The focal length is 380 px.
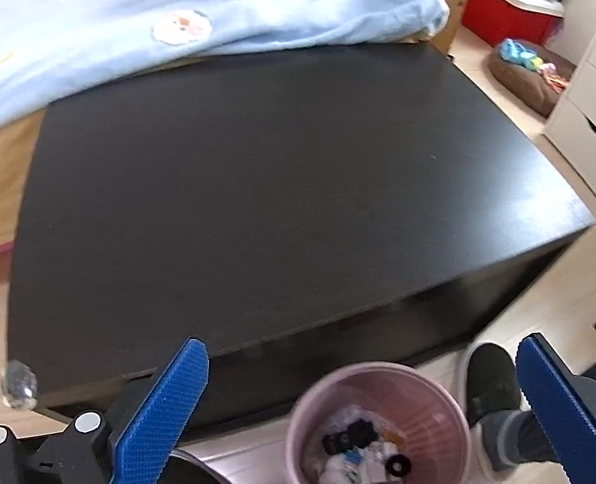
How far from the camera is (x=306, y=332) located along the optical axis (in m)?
0.27

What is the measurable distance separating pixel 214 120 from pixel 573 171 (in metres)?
1.09

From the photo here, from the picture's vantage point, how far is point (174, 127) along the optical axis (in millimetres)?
386

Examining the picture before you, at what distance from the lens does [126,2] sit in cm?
56.9

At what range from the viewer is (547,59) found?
1204 millimetres

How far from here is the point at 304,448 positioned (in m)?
0.50

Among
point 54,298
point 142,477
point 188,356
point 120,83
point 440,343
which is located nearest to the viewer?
point 142,477

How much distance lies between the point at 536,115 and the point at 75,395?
1.43 m

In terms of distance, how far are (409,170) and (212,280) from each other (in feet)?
0.70

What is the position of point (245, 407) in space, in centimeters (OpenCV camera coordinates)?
(-8.0, 23.1, 50.0)

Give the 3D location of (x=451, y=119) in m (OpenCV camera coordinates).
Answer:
(0.180, -0.148, 0.413)

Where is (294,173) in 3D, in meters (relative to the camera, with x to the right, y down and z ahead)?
(-0.004, -0.063, 0.349)

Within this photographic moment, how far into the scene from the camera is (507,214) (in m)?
0.33

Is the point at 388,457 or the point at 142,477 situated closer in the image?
the point at 142,477

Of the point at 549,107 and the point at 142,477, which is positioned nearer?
the point at 142,477

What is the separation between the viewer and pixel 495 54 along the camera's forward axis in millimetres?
1217

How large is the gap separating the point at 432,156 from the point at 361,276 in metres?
0.17

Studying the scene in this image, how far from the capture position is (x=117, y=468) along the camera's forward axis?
6.6 centimetres

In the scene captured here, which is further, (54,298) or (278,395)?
(278,395)

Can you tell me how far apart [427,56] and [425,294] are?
401 millimetres

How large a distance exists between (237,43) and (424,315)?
432mm

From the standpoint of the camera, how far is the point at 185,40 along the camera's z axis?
45.3cm

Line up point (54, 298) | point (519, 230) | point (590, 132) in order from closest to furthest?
1. point (54, 298)
2. point (519, 230)
3. point (590, 132)
